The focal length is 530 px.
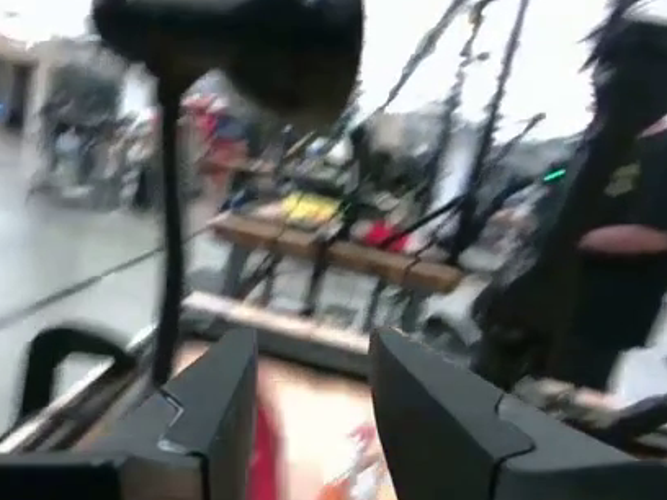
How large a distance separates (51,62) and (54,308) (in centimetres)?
300.9

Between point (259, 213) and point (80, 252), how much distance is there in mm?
2587

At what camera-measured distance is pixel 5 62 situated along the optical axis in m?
4.60

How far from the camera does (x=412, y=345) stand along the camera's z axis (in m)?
0.10

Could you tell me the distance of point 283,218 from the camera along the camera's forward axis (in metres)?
1.83

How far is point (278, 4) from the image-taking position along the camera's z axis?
324 millimetres

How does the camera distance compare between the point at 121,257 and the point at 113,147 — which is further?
the point at 113,147

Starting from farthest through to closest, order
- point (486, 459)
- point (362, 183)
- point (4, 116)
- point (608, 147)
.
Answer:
point (4, 116), point (362, 183), point (608, 147), point (486, 459)

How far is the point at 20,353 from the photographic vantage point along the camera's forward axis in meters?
2.20

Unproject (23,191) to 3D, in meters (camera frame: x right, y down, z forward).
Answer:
(-3.071, -0.579, 4.941)

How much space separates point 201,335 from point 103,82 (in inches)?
193.43

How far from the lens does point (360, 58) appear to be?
1.119 ft

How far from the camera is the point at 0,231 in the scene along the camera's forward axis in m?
3.84

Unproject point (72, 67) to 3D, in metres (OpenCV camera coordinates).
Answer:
(-2.432, -1.704, 4.715)

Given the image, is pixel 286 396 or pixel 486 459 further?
pixel 286 396

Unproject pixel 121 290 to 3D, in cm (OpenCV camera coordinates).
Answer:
(-137.1, 25.9, 329.3)

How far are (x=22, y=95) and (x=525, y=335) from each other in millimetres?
5381

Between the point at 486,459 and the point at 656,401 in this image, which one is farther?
the point at 656,401

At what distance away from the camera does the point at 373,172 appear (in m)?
1.75

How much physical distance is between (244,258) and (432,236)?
642 millimetres

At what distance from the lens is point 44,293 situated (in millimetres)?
2951

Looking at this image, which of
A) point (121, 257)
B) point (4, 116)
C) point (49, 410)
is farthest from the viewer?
point (4, 116)

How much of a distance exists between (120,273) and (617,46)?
360.5 centimetres
